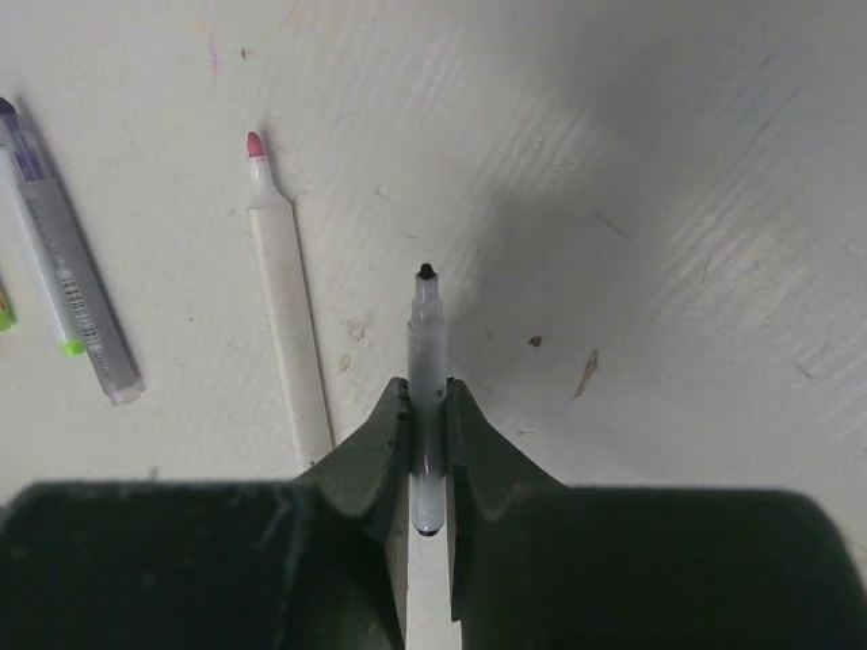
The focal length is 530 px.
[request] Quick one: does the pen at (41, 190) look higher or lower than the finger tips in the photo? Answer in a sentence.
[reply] The pen at (41, 190) is higher in the photo.
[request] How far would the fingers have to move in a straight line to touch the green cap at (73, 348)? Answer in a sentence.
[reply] The Euclidean distance from the gripper fingertips to the green cap at (73, 348) is 0.137 metres.
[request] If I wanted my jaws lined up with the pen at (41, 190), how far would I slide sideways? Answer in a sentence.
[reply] For the fingers to line up with the pen at (41, 190), the hand should shift 0.126 metres to the left.
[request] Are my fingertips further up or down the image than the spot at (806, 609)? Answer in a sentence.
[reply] The fingertips are further up in the image.
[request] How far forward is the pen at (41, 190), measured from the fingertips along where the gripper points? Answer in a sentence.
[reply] The forward offset of the pen at (41, 190) from the gripper's fingertips along the gripper's axis is 0.060 metres.
